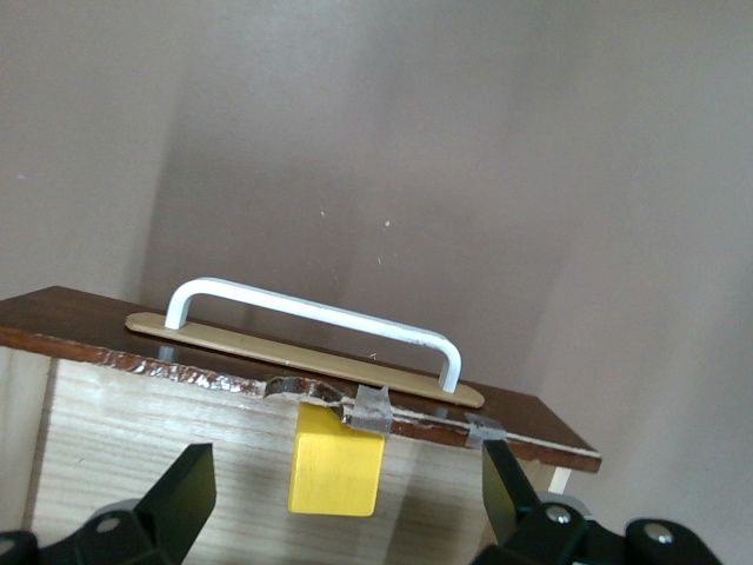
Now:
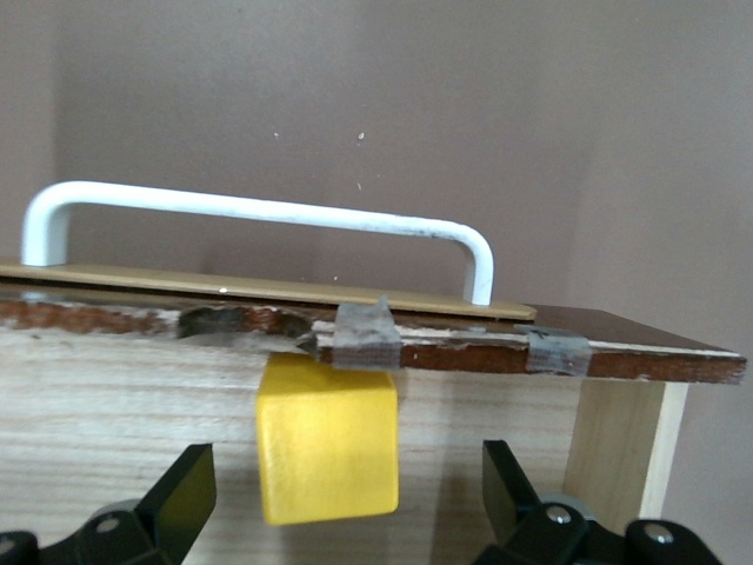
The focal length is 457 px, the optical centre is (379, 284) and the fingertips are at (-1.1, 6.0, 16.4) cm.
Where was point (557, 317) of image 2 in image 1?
[499, 403]
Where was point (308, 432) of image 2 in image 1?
[325, 459]
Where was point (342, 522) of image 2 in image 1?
[335, 517]
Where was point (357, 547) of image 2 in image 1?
[337, 534]
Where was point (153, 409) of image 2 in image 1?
[216, 419]
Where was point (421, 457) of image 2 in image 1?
[392, 479]
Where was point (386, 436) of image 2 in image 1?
[373, 469]
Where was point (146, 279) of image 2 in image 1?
[240, 348]
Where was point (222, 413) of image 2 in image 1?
[262, 429]
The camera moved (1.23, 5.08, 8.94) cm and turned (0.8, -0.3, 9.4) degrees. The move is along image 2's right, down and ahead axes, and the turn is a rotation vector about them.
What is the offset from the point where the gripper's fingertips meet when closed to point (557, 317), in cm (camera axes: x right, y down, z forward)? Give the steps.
In image 1: (499, 403)
Lens distortion: small
Corrected for the turn = (499, 403) rotated by (-0.8, 0.3, -9.4) degrees = (520, 388)
Disparity in y = 388 − 317 = 71 px
Pixels from centre = 388 − 284 = 104 px
Depth = (focal length × move down − pixels from centre × move ahead) ÷ disparity = (457 × 5.08 − 104 × 8.94) ÷ 71 = (2321.56 − 929.76) ÷ 71 = 1391.8 ÷ 71 = 19.6 cm
Right of the camera = (x − centre x) × depth ÷ focal length = (557 − 379) × 19.6 ÷ 457 = 7.6 cm
Down from the camera = (y − centre y) × depth ÷ focal length = (317 − 284) × 19.6 ÷ 457 = 1.4 cm
Offset = (right, down, depth) − fingertips = (7.6, 1.4, 19.6) − (-1.1, 6.0, 16.4) = (8.7, -4.6, 3.2) cm
Is that point where the fingertips would close? no
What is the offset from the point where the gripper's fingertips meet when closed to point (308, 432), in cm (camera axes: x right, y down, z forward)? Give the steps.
In image 1: (325, 459)
Lens distortion: small
Corrected for the turn = (325, 459) rotated by (-0.8, 0.3, -9.4) degrees = (357, 473)
Disparity in x = 357 − 308 = 49 px
Pixels from centre = 357 − 379 = -22 px
Depth = (focal length × move right − pixels from centre × move ahead) ÷ disparity = (457 × 1.23 − (-22) × 8.94) ÷ 49 = (562.11 − (-196.68)) ÷ 49 = 758.79 ÷ 49 = 15.5 cm
Right of the camera = (x − centre x) × depth ÷ focal length = (308 − 379) × 15.5 ÷ 457 = -2.4 cm
Down from the camera = (y − centre y) × depth ÷ focal length = (432 − 284) × 15.5 ÷ 457 = 5.0 cm
Offset = (right, down, depth) − fingertips = (-2.4, 5.0, 15.5) − (-1.1, 6.0, 16.4) = (-1.3, -1.0, -0.9) cm
Is that point where the fingertips would close? maybe
